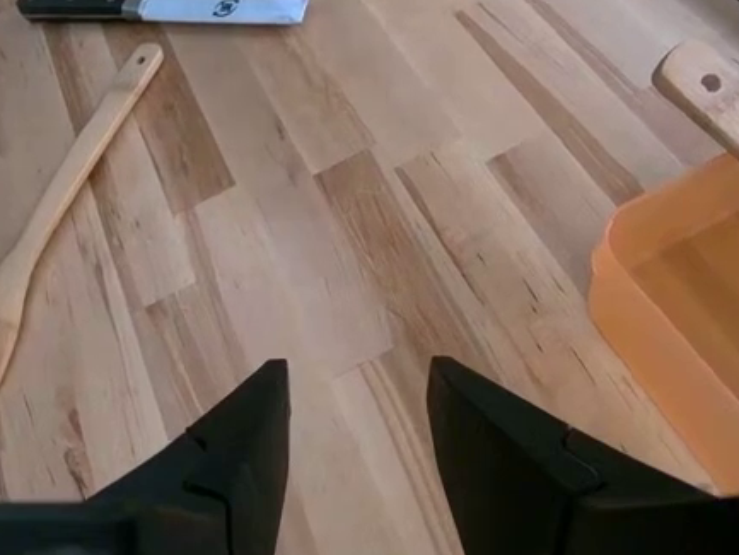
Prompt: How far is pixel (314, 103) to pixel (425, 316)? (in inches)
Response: 6.4 in

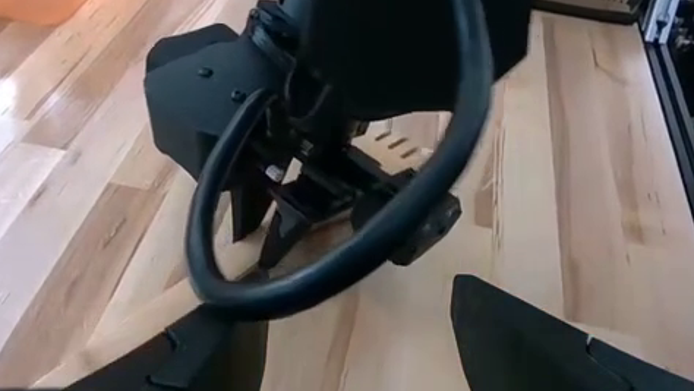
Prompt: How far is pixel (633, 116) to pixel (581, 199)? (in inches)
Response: 4.6 in

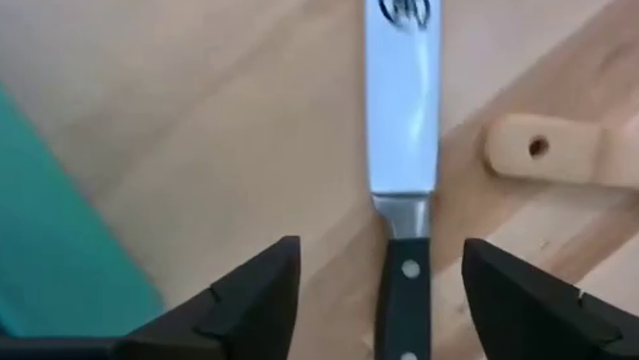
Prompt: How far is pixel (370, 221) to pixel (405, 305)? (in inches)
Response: 1.3 in

